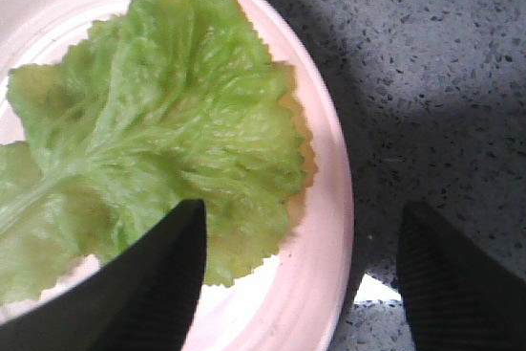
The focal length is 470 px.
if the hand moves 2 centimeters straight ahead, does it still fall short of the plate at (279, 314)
yes
